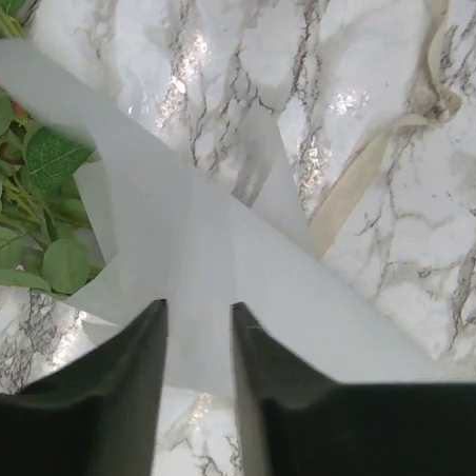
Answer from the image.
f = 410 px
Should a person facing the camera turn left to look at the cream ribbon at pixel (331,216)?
Yes.
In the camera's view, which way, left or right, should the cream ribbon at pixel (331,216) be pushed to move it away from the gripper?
Right.
